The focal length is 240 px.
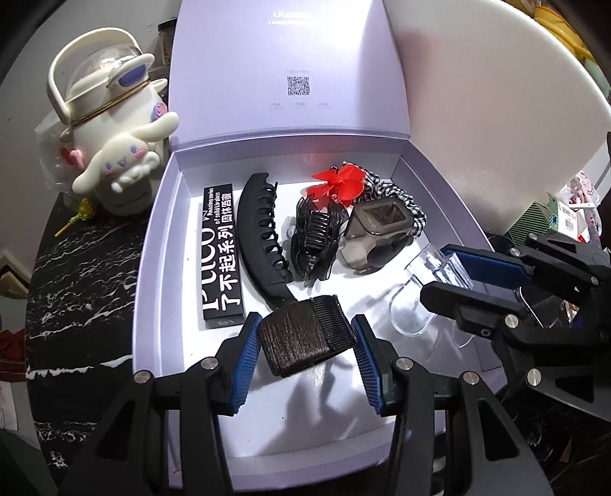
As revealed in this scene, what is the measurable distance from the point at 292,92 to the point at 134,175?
14.3 cm

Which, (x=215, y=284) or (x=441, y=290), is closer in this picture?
(x=441, y=290)

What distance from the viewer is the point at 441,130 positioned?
0.174 meters

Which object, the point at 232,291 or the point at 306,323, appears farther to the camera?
the point at 232,291

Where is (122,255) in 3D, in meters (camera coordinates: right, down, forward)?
(-0.166, -0.002, 0.166)

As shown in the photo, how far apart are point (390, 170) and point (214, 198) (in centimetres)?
17.9

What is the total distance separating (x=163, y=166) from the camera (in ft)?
0.528

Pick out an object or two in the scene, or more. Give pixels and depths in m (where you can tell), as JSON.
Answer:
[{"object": "white cartoon-dog kettle", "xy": [115, 145]}, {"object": "red bow", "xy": [336, 187], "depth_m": 0.182}, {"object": "gingham scrunchie", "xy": [382, 191]}, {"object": "grey cube", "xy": [374, 233], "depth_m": 0.140}, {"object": "black lettered carton", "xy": [221, 259], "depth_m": 0.147}, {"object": "open lilac box", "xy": [153, 243], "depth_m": 0.116}]

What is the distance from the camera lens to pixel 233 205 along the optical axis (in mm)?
176

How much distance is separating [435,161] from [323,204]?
5.20 inches

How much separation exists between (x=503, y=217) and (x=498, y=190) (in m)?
0.041

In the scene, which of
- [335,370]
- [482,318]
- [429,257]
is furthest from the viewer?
[335,370]

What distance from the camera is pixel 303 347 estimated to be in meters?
0.086

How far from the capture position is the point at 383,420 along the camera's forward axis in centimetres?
11.7

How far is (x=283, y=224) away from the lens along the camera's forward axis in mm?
190

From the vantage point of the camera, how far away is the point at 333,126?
7.00 inches

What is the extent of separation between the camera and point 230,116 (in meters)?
0.157

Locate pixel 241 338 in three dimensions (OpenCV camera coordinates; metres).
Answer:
(-0.026, 0.034, 0.093)
